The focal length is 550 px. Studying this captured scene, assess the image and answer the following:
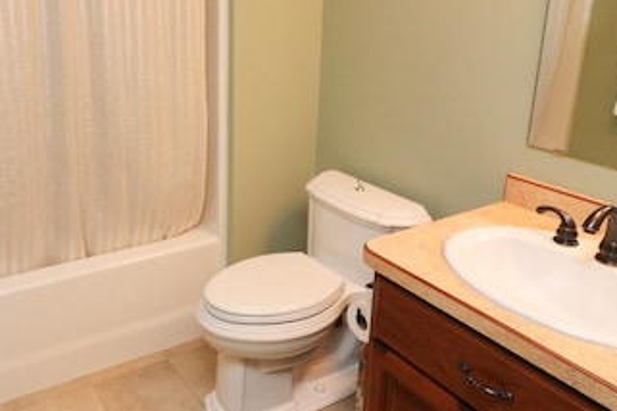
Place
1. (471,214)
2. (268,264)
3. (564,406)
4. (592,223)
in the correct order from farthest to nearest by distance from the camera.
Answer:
(268,264) > (471,214) > (592,223) > (564,406)

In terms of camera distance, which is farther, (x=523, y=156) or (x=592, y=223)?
(x=523, y=156)

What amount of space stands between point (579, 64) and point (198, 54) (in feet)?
3.98

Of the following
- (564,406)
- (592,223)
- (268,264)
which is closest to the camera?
(564,406)

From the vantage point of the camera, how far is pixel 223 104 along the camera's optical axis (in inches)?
84.0

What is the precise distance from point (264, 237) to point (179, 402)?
2.41 ft

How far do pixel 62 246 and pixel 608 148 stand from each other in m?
1.73

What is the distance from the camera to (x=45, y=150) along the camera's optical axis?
1813 mm

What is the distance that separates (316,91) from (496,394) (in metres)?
1.43

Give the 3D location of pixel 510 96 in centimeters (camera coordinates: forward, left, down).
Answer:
(171, -56, -32)

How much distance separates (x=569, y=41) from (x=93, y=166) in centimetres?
154

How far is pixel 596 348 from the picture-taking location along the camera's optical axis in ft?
3.62

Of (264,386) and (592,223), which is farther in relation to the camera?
(264,386)

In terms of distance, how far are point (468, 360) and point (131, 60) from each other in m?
1.41

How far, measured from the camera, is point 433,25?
1835 mm

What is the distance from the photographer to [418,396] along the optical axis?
1.38 metres

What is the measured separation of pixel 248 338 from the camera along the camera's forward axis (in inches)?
67.6

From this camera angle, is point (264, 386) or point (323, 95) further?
point (323, 95)

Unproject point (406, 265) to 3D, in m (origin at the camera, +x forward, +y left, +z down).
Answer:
(1.33, -0.20, 0.13)

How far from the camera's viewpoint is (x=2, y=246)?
182 cm

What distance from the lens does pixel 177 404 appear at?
6.66 ft

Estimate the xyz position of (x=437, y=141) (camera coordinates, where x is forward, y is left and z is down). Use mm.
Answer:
(1923, -403, -221)

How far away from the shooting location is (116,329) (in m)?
2.12
